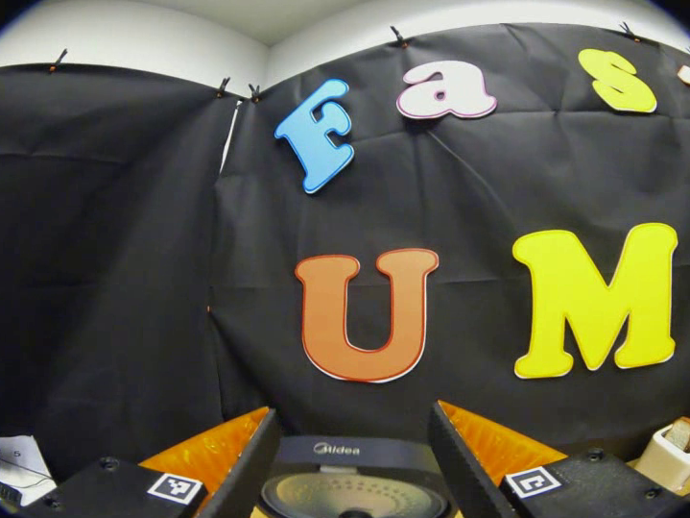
* **estimated depth of the spot at pixel (378,313) (cm):** 57.7
* **the spot at pixel (602,253) distance to camera (cm):** 37.3
* **nearest pick (the spot at pixel (397,348), the spot at pixel (510,339)):** spot at pixel (510,339)
* **depth diff the spot at pixel (360,91) - the spot at pixel (474,267) (cm):** 20.0
* **the spot at pixel (255,260) depth estimate (cm):** 73.0
